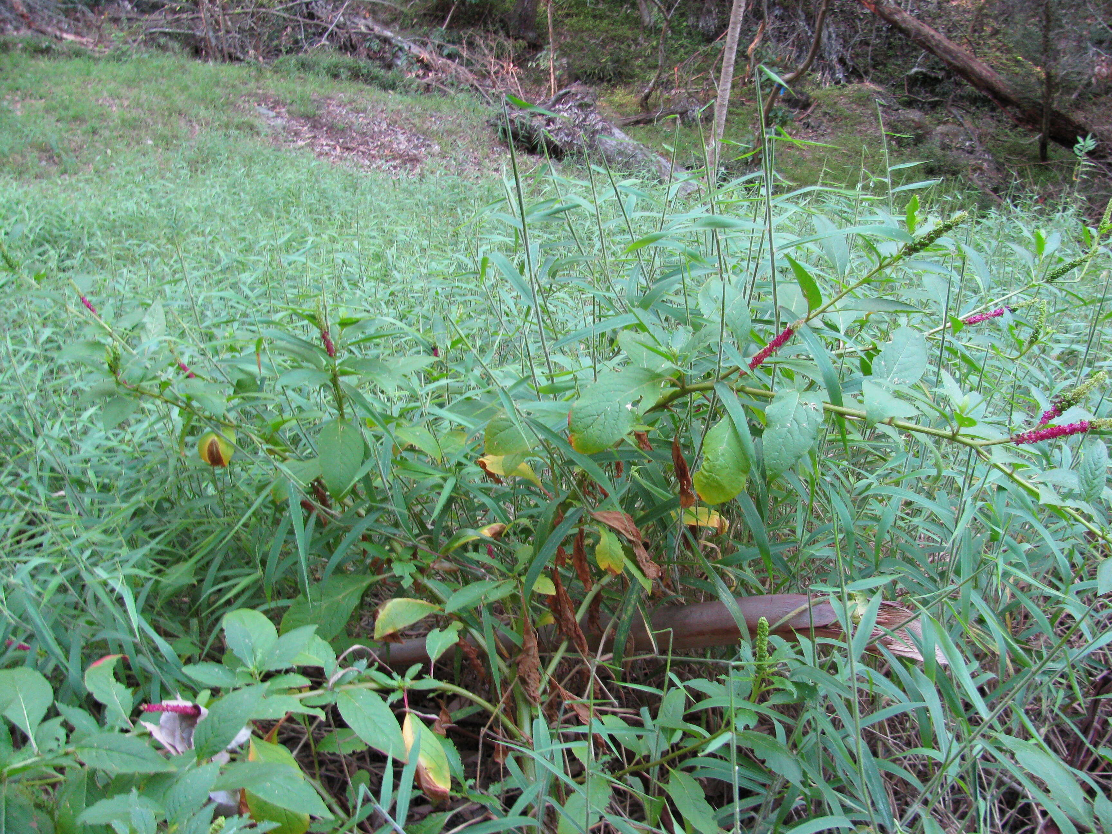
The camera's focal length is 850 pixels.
1. Can you tell whether the brown withered leaf at (529, 663) is broader than 5cm?
No.
2. I'm wondering whether the pokeweed leaf at (327, 605) is less wide than 4cm.
No.
3. checking depth order, the brown withered leaf at (529, 663) or the broad green leaf at (273, 786) nearer the camera?
The broad green leaf.
